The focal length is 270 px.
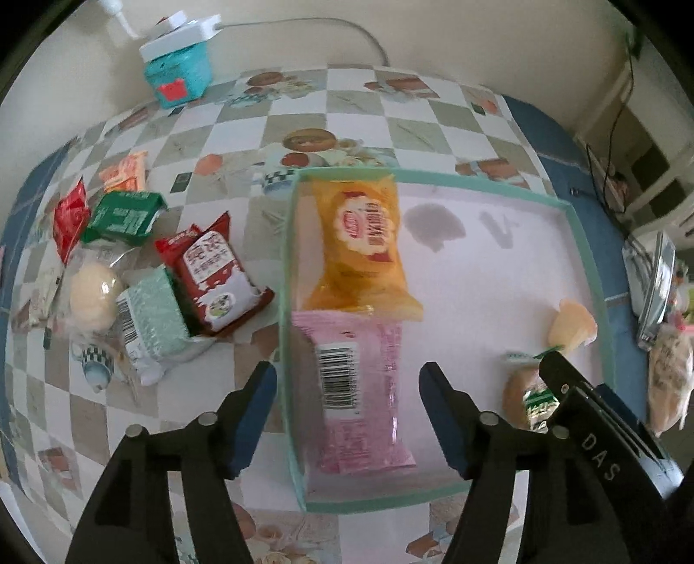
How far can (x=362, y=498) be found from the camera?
0.133 metres

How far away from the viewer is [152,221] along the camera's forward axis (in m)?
0.159

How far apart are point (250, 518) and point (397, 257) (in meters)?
0.209

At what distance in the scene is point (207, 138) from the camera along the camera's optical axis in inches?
9.01

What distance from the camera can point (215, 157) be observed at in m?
0.220

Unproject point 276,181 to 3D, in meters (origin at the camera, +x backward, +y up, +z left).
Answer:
(-0.214, 0.103, 0.061)

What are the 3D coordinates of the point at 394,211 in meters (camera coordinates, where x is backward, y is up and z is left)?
(-0.164, 0.056, -0.031)

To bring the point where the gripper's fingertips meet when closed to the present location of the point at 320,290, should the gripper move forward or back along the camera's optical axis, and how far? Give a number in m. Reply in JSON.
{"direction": "forward", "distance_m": 0.030}

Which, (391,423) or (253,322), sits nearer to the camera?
(391,423)

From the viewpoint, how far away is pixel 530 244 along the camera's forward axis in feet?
0.701

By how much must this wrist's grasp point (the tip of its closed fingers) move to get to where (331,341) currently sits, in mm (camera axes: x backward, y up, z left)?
(-10, 12, 8)

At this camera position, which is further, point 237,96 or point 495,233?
point 237,96

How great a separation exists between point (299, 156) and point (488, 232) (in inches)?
7.42

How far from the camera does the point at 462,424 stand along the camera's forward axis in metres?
0.070

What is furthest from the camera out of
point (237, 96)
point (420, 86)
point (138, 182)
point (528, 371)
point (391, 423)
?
point (420, 86)

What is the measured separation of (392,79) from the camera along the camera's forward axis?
27.8 cm

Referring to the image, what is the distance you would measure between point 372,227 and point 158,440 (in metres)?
0.149

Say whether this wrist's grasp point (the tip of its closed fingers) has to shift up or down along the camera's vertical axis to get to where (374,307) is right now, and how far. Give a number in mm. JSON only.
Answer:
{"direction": "up", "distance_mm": 29}

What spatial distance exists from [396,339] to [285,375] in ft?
0.218

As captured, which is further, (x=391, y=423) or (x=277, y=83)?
(x=277, y=83)

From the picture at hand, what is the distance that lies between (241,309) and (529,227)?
27.4cm

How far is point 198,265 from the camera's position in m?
0.161

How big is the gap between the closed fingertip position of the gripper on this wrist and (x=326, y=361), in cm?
1.1

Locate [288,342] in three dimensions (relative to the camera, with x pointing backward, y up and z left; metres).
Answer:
(-0.155, -0.027, 0.034)

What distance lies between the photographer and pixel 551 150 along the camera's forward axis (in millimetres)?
278

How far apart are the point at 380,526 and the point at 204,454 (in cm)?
16.0

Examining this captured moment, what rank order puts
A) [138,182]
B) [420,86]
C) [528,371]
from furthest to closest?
[420,86], [138,182], [528,371]
